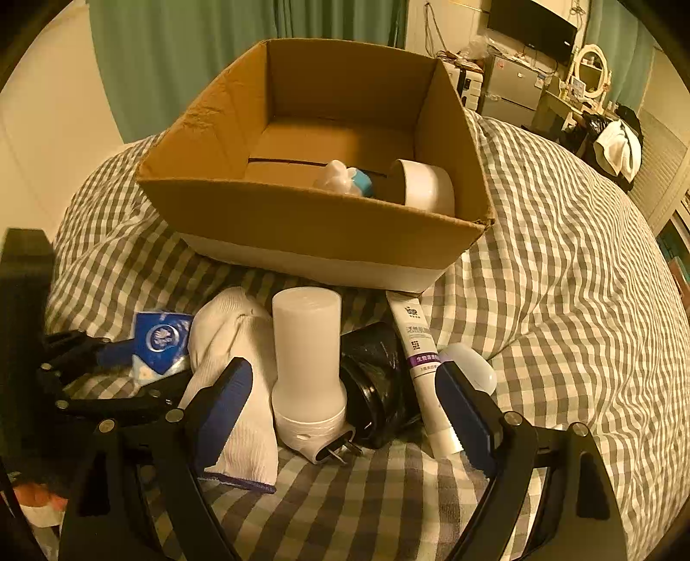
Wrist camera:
The estimated distance from the white cylindrical plug-in lamp at (308, 362) to the spot at pixel (303, 239) is 6.0 cm.
The distance from the grey-and-white checked cover at (560, 241) to the spot at pixel (383, 223) is 23.8 cm.
The estimated distance from the spot at pixel (316, 263) to the spot at pixel (269, 197) is 5.6 cm.
The estimated depth of the white cylindrical plug-in lamp at (308, 362) from the camera is 11.9 cm.
